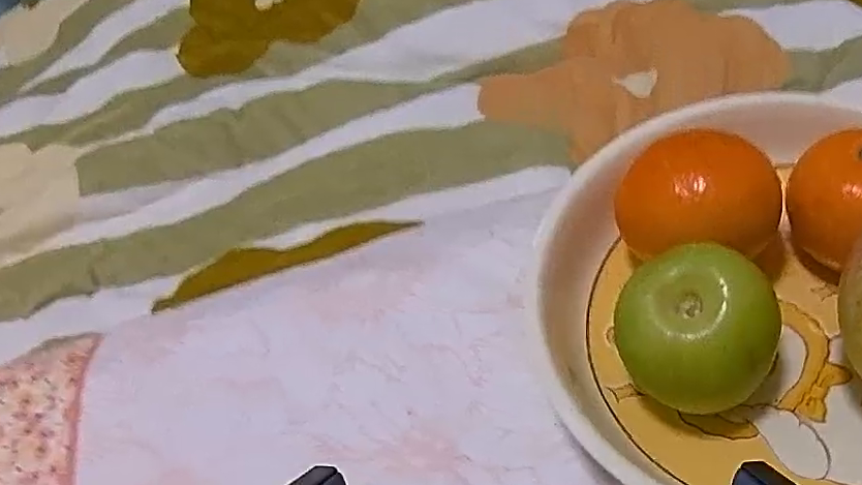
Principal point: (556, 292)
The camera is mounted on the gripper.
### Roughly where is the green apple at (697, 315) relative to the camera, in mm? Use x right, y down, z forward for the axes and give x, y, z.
(47, 3, 228)

